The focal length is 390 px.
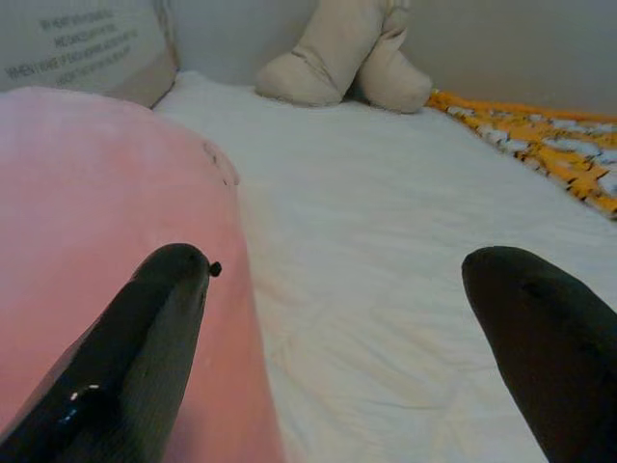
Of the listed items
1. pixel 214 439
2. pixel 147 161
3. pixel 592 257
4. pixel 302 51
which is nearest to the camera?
pixel 214 439

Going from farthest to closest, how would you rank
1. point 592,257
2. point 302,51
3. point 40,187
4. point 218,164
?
point 302,51
point 592,257
point 218,164
point 40,187

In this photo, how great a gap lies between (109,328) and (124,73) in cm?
73.7

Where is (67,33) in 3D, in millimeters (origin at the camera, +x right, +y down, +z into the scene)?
(-322, -263, 524)

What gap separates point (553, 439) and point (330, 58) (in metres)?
1.017

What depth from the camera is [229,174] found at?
0.339 m

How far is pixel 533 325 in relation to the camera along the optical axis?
0.076 m

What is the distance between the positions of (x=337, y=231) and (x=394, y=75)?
687 millimetres

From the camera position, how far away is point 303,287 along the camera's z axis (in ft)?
1.241

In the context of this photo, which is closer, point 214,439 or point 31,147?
point 214,439

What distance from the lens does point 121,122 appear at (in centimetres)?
28.7

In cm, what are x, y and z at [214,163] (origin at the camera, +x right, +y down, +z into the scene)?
(-7.5, -5.3, 31.4)

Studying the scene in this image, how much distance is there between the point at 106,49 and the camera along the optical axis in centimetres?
62.2

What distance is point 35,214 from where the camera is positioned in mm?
179

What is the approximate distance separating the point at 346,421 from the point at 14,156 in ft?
0.835

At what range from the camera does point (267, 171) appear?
23.91 inches

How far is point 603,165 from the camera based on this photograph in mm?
859

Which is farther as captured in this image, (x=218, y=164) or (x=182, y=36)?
(x=182, y=36)

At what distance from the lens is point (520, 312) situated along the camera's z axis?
0.080 metres

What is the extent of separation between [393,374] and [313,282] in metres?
0.120

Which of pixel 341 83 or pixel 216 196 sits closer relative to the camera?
pixel 216 196

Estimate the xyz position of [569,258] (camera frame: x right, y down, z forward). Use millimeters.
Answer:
(336, 38, 502)

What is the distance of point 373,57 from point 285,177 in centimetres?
59.0
